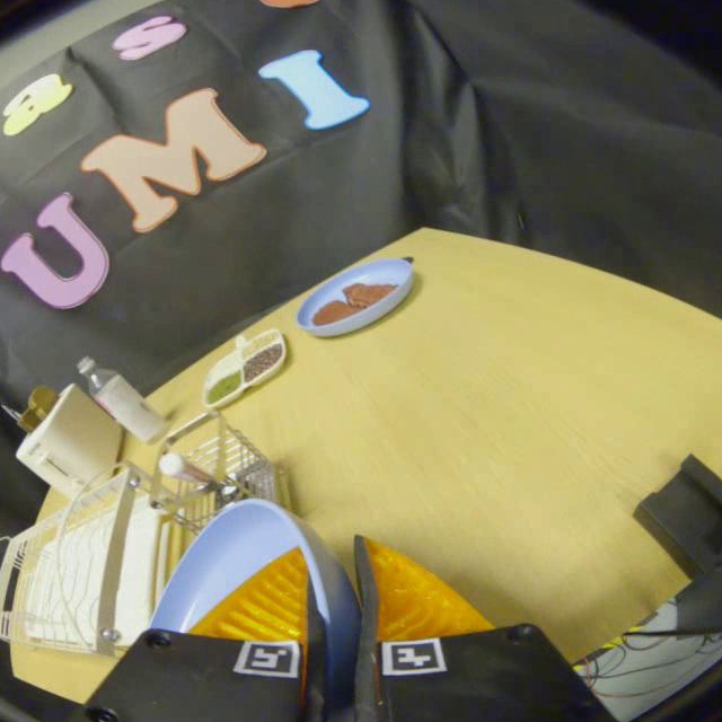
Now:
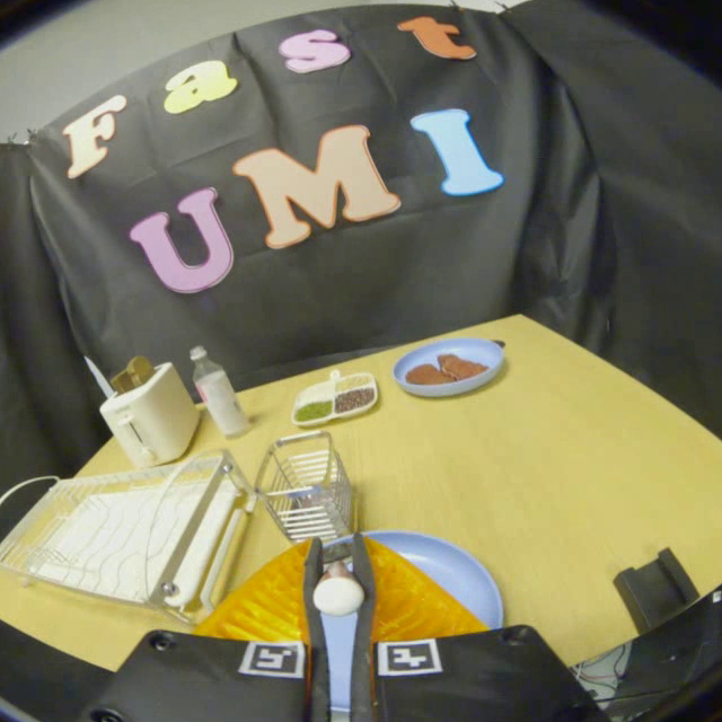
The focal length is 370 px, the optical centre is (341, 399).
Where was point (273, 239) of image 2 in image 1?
[141, 223]
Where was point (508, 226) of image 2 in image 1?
[386, 144]
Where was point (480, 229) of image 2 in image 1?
[357, 155]
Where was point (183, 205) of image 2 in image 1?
[42, 220]
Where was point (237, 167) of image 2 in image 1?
[85, 164]
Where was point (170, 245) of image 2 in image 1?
[43, 263]
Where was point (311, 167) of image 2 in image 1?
[162, 141]
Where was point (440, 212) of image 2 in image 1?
[311, 148]
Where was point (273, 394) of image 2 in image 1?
[187, 381]
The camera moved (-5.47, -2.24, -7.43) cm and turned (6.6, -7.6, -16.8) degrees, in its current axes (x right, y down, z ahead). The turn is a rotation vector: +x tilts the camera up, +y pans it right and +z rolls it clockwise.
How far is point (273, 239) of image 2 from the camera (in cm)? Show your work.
Same point in image 1: (141, 223)
Lens distortion: too large to triangulate
Depth ≈ 84.3 cm
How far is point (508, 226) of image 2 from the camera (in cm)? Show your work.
Same point in image 1: (386, 144)
Lens distortion: too large to triangulate
Depth ≈ 71.7 cm
